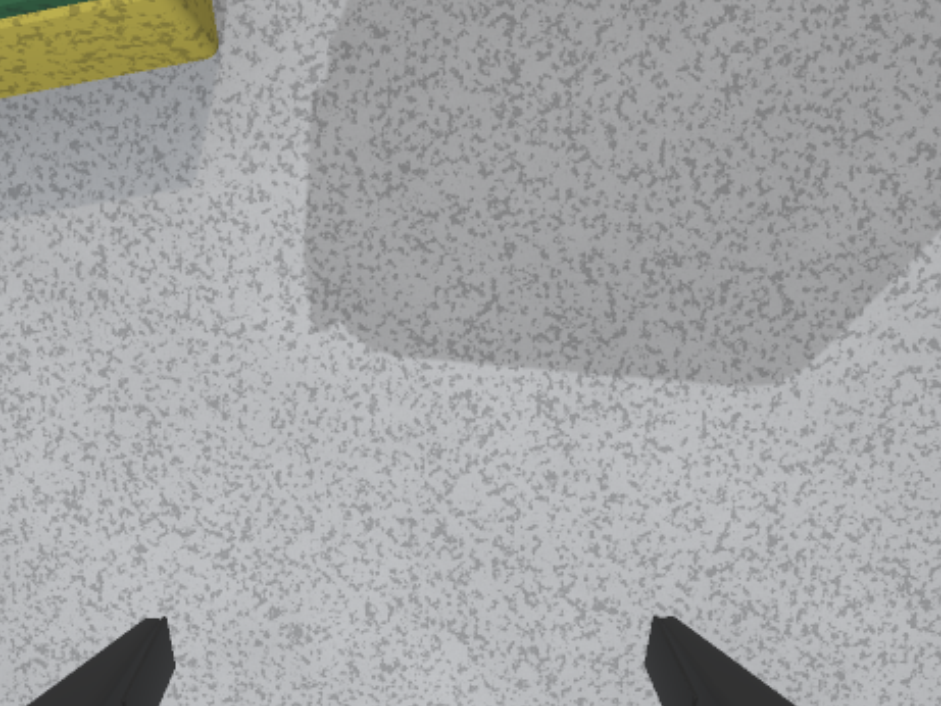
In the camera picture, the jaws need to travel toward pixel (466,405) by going up.
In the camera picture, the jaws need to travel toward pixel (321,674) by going down.
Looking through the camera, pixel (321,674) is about 18.2 centimetres away.
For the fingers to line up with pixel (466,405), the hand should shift 1.4 centimetres to the right.
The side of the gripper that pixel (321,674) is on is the left.
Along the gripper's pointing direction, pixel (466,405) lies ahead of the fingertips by 6.9 centimetres.
